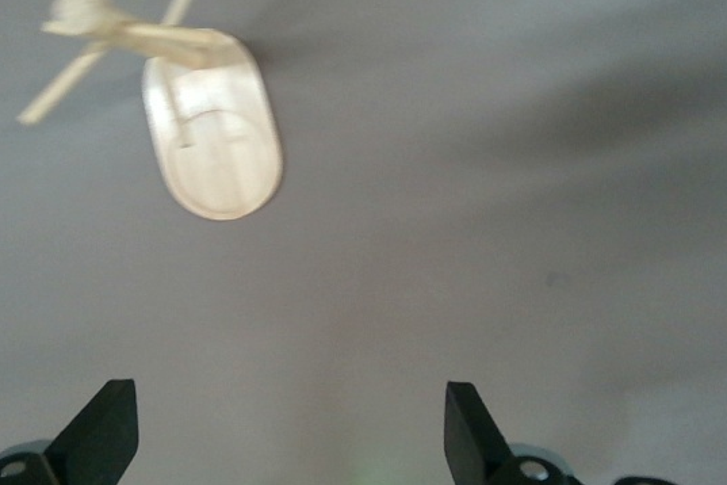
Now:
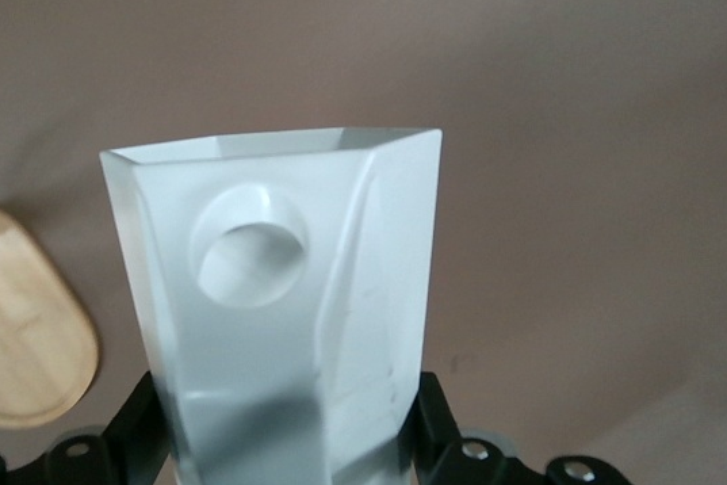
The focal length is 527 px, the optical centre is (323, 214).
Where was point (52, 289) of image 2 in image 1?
[262, 117]
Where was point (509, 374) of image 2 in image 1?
[594, 302]
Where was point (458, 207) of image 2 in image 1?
[593, 146]
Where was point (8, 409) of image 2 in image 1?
[202, 201]
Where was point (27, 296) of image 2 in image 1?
[243, 117]
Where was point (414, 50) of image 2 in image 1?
[596, 4]
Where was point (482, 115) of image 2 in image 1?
[637, 73]
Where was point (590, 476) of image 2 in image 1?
on the gripper
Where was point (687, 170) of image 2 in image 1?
out of view
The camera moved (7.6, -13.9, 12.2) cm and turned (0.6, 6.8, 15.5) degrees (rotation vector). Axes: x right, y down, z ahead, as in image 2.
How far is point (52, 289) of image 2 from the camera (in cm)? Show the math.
In image 1: (262, 117)
Lens distortion: small
Without the rotation = (262, 117) rotated by (-0.6, -6.8, -15.5) degrees = (175, 149)
Parallax in y = 149 - 289 = -140 px
Pixels from centre = 149 - 214 = -65 px
Depth = (focal length * move down - pixels from centre * move ahead) / parallax = (527 * (-13.9) - (-65) * 12.2) / (-140) = (-7325.3 - (-793)) / (-140) = -6532.3 / (-140) = 46.7 cm
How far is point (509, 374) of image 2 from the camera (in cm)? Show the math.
In image 1: (594, 302)
Lens distortion: small
Without the rotation = (594, 302) rotated by (-0.6, -6.8, -15.5) degrees = (533, 239)
Parallax in y = 239 - 374 = -135 px
Pixels from centre = 239 - 214 = 25 px
Depth = (focal length * move down - pixels from centre * move ahead) / parallax = (527 * (-13.9) - 25 * 12.2) / (-135) = (-7325.3 - 305) / (-135) = -7630.3 / (-135) = 56.5 cm
